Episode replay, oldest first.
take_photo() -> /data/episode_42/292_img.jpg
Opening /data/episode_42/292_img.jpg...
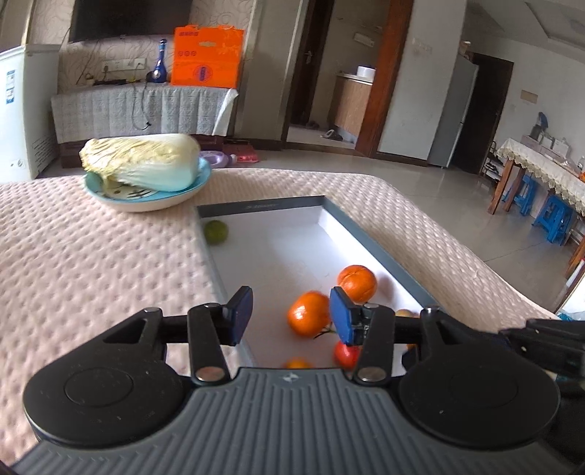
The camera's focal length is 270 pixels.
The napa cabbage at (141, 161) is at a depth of 32.8 centimetres.
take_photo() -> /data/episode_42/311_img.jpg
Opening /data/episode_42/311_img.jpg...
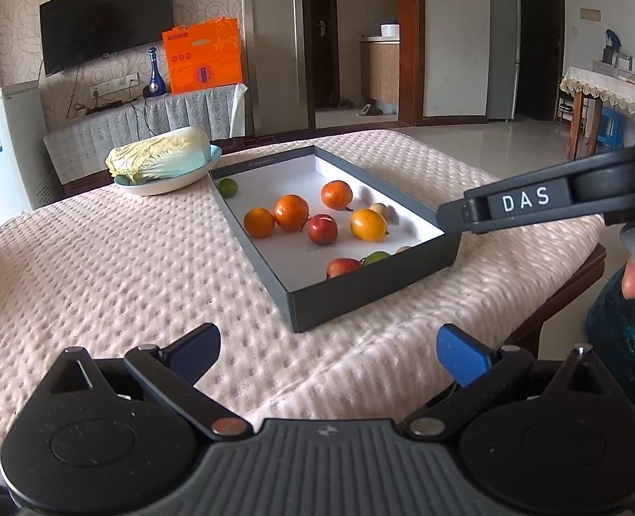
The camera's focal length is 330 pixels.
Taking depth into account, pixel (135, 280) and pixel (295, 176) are 28.7 centimetres apart.
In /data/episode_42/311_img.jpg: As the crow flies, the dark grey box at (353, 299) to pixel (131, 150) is 48.5 centimetres.
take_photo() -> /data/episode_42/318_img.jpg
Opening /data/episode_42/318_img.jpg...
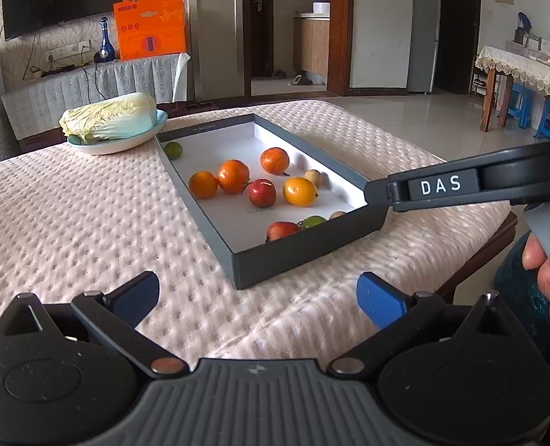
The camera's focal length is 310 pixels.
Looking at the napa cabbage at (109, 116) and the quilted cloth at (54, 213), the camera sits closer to the quilted cloth.
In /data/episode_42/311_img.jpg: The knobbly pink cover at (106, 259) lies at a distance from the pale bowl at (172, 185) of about 17.6 centimetres.
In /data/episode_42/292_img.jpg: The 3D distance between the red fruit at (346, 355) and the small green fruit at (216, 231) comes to 19.1 centimetres.
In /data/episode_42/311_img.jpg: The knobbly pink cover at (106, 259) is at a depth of 35.8 centimetres.
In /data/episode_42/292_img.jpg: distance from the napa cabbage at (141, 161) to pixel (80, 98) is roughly 150.8 centimetres
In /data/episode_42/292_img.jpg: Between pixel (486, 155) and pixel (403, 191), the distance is 252.5 centimetres.
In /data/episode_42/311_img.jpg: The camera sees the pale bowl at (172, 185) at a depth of 48.5 centimetres.
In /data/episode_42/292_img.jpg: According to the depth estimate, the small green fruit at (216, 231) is 29.8 centimetres from the camera.
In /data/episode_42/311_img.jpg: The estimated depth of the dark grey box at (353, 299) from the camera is 26.2 centimetres.
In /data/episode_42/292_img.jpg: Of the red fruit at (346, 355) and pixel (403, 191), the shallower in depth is the red fruit at (346, 355).
